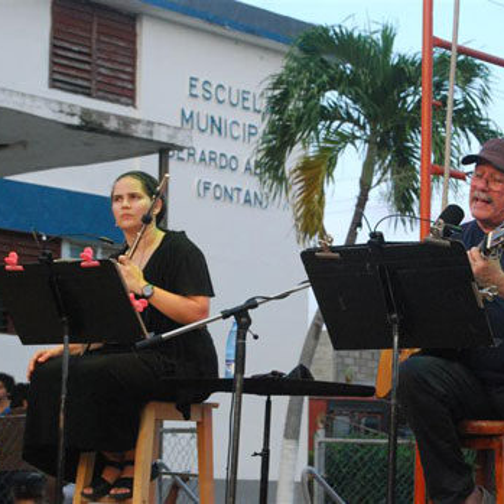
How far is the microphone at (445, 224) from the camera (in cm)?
502.3
